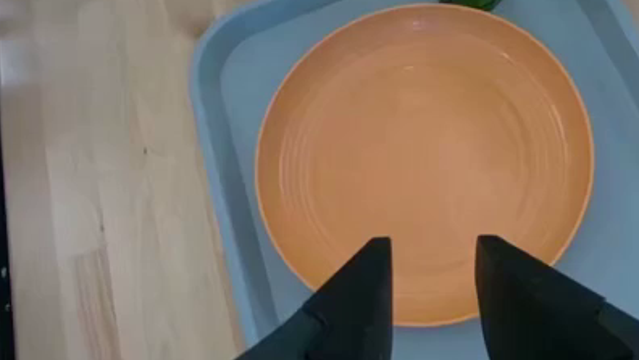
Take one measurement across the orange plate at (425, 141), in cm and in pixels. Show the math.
True size ≈ 24.9 cm
Edge pixels: (283, 258), (560, 66)
Apparent size = √((560 - 283)² + (258 - 66)²) = 337 px
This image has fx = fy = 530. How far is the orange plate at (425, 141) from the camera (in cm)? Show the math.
Depth = focal length × true size / apparent size = 530 × 24.9 / 337 = 39.2 cm
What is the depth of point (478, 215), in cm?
38.8
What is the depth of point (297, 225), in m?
0.40
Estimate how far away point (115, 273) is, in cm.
43.9
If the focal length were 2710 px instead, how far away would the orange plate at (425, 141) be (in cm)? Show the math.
Depth = focal length × true size / apparent size = 2710 × 24.9 / 337 = 200.2 cm
